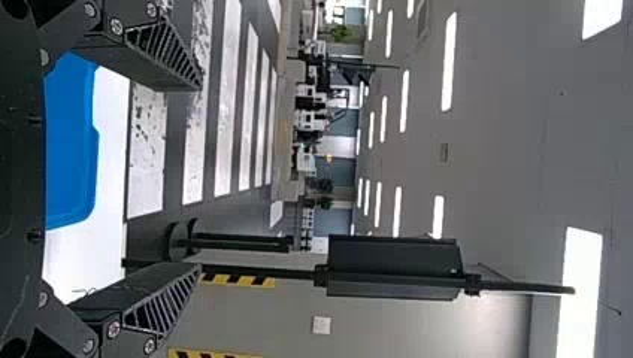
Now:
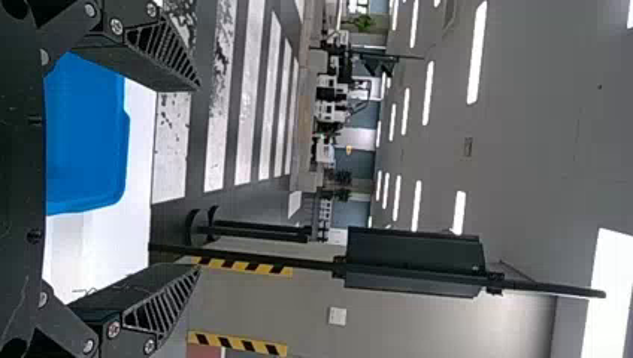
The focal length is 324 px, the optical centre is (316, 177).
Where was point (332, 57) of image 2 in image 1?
[310, 67]
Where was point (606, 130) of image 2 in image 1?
[569, 134]
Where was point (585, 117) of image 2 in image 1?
[550, 122]
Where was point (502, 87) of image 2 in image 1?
[473, 94]
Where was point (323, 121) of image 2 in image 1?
[302, 130]
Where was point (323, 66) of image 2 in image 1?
[301, 75]
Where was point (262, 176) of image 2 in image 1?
[242, 187]
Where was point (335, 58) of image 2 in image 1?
[313, 68]
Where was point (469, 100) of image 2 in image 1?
[443, 107]
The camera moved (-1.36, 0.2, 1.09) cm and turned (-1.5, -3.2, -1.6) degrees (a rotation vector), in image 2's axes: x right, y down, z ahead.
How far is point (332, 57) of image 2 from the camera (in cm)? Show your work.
In image 1: (310, 67)
Lens distortion: small
With the camera's turn undone = (310, 67) rotated by (1.5, 3.2, 1.6) degrees = (331, 57)
Shift in x = 331 - 332 = -1 px, too small to triangulate
Depth ≈ 927.3 cm
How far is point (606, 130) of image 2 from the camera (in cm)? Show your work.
In image 1: (569, 134)
Lens distortion: small
With the camera's turn undone = (569, 134) rotated by (1.5, 3.2, 1.6) degrees = (602, 131)
Shift in x = 602 - 606 = -4 px, too small to triangulate
Depth ≈ 198.7 cm
